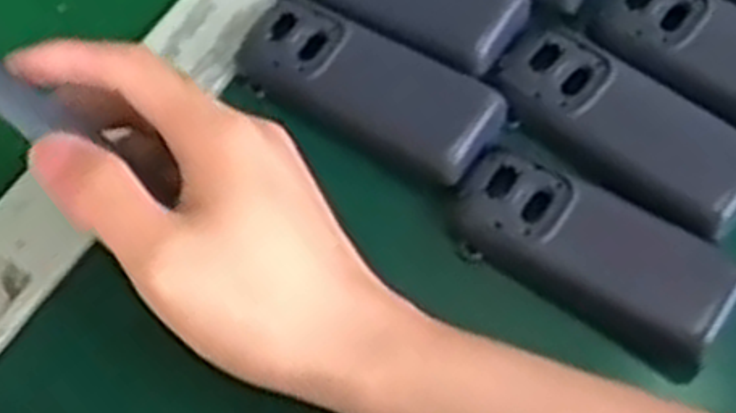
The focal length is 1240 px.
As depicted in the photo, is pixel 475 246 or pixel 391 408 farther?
pixel 475 246

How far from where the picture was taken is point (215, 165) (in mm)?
389

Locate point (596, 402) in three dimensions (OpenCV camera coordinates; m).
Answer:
(0.069, 0.059, 0.372)

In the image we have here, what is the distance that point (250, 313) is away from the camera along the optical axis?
37.4cm

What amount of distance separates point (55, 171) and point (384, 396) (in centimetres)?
12.5

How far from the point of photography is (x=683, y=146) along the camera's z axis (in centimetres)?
44.8

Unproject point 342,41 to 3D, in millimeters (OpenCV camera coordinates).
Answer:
(-9, -63, 475)

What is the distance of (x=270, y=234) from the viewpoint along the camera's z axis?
0.385 metres

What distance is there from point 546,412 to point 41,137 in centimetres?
18.3

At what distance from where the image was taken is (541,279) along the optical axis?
17.29 inches

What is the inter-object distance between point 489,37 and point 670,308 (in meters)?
0.125

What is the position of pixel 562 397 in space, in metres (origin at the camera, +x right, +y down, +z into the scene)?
(0.059, 0.058, 0.373)

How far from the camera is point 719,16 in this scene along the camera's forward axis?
46.7 cm

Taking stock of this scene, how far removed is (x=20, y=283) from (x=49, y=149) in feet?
0.277

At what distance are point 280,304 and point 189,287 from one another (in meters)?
0.027

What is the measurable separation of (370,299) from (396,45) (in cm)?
12.3

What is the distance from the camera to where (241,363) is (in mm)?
382

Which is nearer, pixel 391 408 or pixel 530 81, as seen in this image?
pixel 391 408

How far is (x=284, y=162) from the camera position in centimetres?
40.5

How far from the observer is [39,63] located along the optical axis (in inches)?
16.45

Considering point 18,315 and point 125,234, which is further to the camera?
point 18,315
